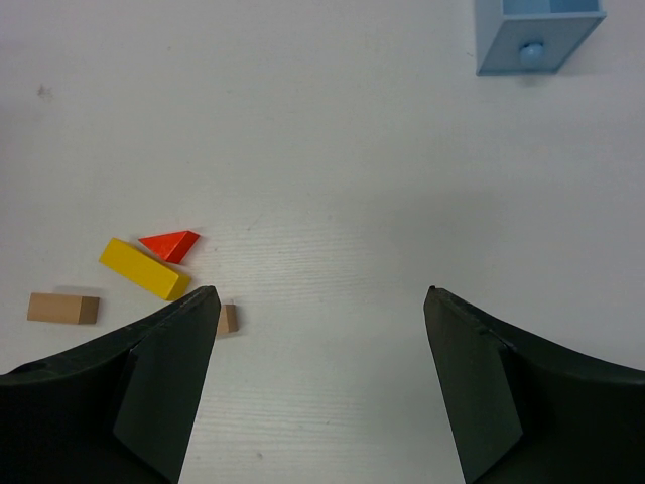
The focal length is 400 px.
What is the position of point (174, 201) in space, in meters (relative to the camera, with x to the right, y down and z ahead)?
(-0.137, -0.037, 0.376)

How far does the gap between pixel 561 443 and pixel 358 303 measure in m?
0.282

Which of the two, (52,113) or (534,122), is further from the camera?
(52,113)

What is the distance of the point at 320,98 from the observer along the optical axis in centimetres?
37.9

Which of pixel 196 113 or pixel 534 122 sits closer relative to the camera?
pixel 534 122

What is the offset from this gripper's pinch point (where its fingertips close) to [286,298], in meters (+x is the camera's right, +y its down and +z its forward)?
(-0.028, 0.031, 0.201)

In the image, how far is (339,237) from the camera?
0.355 meters

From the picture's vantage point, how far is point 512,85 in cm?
36.2

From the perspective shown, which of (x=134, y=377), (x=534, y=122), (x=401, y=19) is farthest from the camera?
(x=401, y=19)

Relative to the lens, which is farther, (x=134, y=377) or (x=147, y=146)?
(x=147, y=146)

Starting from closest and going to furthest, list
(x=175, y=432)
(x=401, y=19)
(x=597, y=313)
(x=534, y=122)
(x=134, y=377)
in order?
1. (x=134, y=377)
2. (x=175, y=432)
3. (x=597, y=313)
4. (x=534, y=122)
5. (x=401, y=19)

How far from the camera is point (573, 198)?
34.0 centimetres

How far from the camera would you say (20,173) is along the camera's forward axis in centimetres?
39.8

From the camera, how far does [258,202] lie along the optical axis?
36.8 cm

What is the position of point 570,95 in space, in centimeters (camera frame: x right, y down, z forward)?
(22.8, -13.1, 35.5)

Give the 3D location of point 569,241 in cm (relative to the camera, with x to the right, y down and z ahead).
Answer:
(21.3, 0.1, 33.4)

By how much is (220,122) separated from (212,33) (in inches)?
3.90

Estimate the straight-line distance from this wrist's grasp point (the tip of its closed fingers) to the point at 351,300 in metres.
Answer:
0.200

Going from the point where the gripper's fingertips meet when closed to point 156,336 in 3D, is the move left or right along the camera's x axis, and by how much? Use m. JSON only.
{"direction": "left", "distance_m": 0.040}

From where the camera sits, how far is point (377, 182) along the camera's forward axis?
360 millimetres

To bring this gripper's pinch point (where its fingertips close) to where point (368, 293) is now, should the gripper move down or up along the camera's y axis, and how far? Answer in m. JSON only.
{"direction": "down", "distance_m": 0.026}

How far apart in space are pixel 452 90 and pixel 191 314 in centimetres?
33.6

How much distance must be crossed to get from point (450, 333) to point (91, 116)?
422mm

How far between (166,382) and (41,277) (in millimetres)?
357

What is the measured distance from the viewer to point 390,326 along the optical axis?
338mm

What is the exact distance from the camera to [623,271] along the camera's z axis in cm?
32.6

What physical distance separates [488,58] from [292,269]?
251 millimetres
